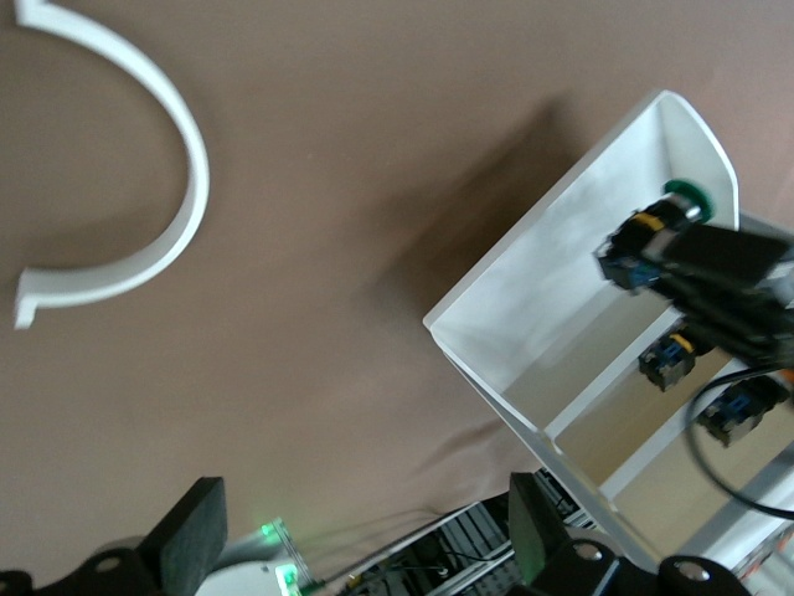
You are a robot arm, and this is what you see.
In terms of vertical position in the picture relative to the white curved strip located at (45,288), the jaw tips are further down.
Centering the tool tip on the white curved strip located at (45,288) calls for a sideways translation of 8 inches to the left.
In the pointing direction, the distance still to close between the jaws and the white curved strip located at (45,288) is 5 inches.
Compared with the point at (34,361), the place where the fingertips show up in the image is lower.
